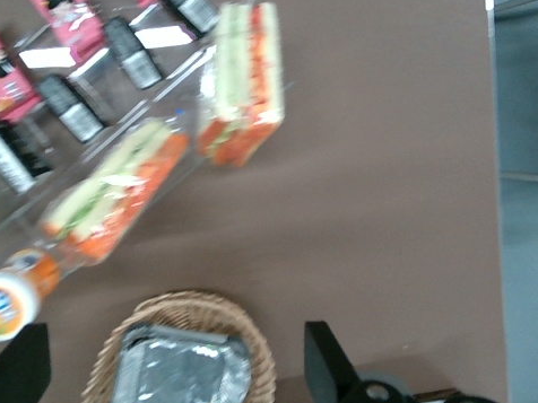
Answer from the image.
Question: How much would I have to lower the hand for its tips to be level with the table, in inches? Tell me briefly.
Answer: I'd estimate 16.6 inches.

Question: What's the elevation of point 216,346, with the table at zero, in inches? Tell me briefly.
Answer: Its height is 2.8 inches.

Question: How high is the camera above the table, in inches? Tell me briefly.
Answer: The camera is at 22.4 inches.

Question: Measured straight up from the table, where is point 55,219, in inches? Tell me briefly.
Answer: It's 10.1 inches up.

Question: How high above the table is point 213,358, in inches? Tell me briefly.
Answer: It's 2.9 inches up.

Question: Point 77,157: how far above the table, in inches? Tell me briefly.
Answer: It's 0.6 inches up.

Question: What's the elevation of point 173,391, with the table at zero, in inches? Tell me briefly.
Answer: Its height is 3.1 inches.

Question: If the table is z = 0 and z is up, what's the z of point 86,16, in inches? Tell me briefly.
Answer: It's 2.6 inches up.

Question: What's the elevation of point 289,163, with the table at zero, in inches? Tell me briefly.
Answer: Its height is 0.0 inches.

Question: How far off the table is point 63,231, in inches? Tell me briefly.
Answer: It's 10.1 inches up.

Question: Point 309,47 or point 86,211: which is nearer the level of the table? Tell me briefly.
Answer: It's point 309,47.

